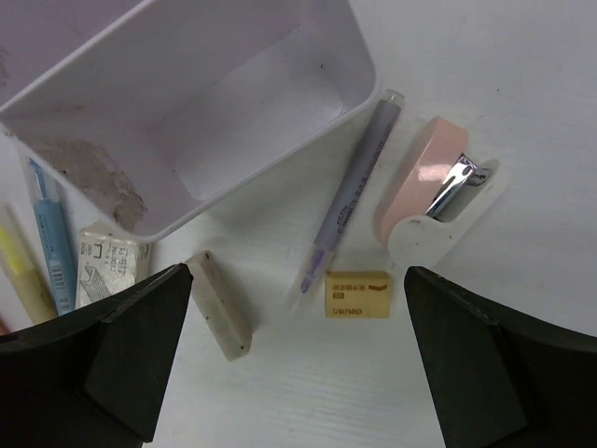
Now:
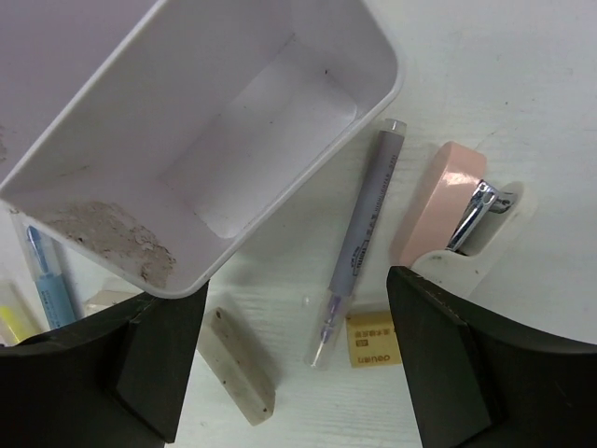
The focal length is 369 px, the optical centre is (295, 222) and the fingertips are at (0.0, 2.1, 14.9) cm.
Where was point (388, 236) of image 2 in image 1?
[374, 200]
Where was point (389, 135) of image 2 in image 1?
[387, 105]
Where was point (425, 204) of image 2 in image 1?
[409, 173]
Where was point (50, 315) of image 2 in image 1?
[45, 238]
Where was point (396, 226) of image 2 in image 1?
[382, 191]
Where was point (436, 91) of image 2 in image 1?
[433, 71]
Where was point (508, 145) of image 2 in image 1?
[493, 129]
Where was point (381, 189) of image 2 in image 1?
[374, 154]
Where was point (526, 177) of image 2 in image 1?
[503, 157]
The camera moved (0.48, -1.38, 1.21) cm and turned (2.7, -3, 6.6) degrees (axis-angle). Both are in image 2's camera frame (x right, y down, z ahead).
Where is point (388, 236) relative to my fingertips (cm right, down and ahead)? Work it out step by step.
Same point in image 1: (374, 200)
Lens distortion: small
With the camera's turn undone = (374, 200) rotated by (-2.7, 3, -6.6) degrees = (392, 207)
Parallax in y = 207 - 236 = -29 px
Pixels from centre = 207 - 222 = -15 px
Depth = (focal length * move down - pixels from centre * move ahead) / parallax = (369 * (-1.38) - (-15) * 1.21) / (-29) = (-509.22 - (-18.15)) / (-29) = -491.07 / (-29) = 16.9 cm
Right of the camera = (x - centre x) * depth / focal length = (388 - 295) * 16.9 / 369 = 4.3 cm
Down from the camera = (y - centre y) * depth / focal length = (236 - 222) * 16.9 / 369 = 0.6 cm
From the fingertips = (right, down, depth) - fingertips = (4.3, 0.6, 16.9) - (0.0, 2.1, 14.9) = (4.3, -1.5, 2.0) cm
Between the fingers? no
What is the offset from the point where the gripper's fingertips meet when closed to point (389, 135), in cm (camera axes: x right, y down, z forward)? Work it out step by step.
Same point in image 1: (387, 105)
Lens distortion: small
With the camera's turn undone = (387, 105) rotated by (-2.7, 3, -6.6) degrees = (393, 112)
Parallax in y = 112 - 135 = -23 px
Pixels from centre = 112 - 222 = -110 px
Depth = (focal length * move down - pixels from centre * move ahead) / parallax = (369 * (-1.38) - (-110) * 1.21) / (-23) = (-509.22 - (-133.1)) / (-23) = -376.12 / (-23) = 16.4 cm
Right of the camera = (x - centre x) * depth / focal length = (389 - 295) * 16.4 / 369 = 4.2 cm
Down from the camera = (y - centre y) * depth / focal length = (135 - 222) * 16.4 / 369 = -3.9 cm
From the fingertips = (right, down, depth) - fingertips = (4.2, -3.9, 16.4) - (0.0, 2.1, 14.9) = (4.2, -6.0, 1.5) cm
Between the fingers? no
